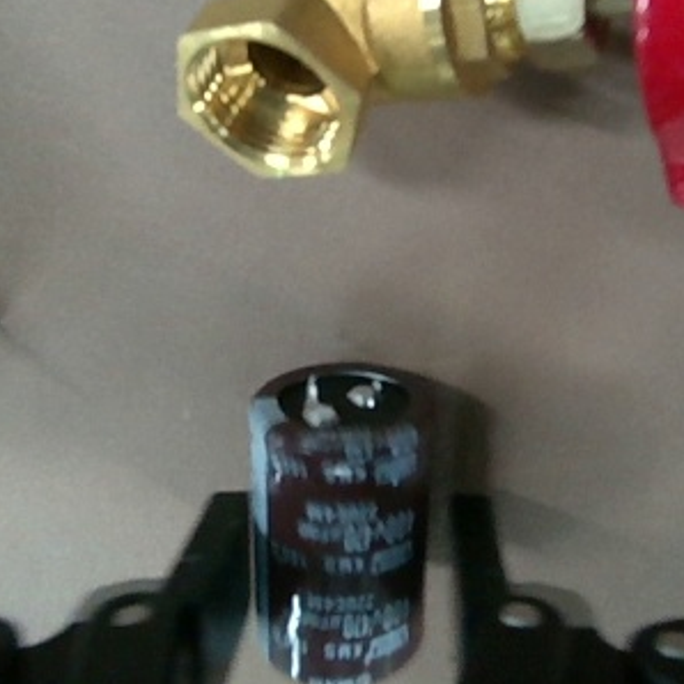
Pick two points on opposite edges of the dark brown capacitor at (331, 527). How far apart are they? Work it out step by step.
True span ≈ 2.8 cm
Edges: (253, 527), (428, 527)
Span in the image = 428 - 253 = 175 px
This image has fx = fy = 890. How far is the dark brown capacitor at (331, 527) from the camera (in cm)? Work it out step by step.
Distance from the camera = focal length · true span / span in the image = 890 · 2.8 / 175 = 14.2 cm
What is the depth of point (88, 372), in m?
0.179
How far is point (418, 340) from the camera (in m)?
0.154
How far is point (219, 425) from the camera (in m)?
0.173
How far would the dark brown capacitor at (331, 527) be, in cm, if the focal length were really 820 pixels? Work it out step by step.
Distance from the camera = focal length · true span / span in the image = 820 · 2.8 / 175 = 13.1 cm
